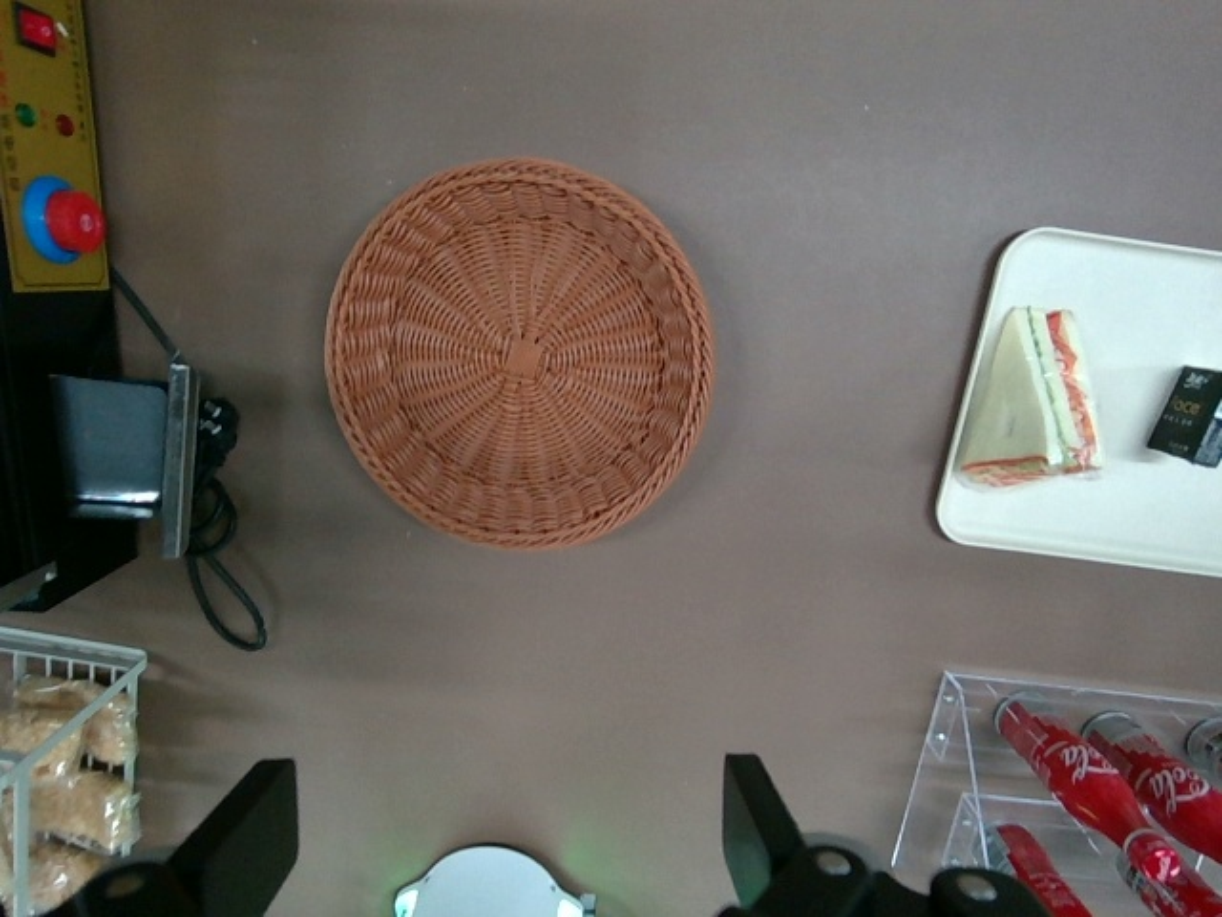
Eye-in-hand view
Prompt: Would recording the width of the basket near (520, 335) in place of the width of the sandwich overestimate or underestimate the true width of the sandwich?
Response: overestimate

Prompt: If someone claimed the basket near (520, 335) is larger than the sandwich, would they be in error?
Response: no

Prompt: To blur out the sandwich for privacy, which half of the image can stay sharp, right or left?
Response: left

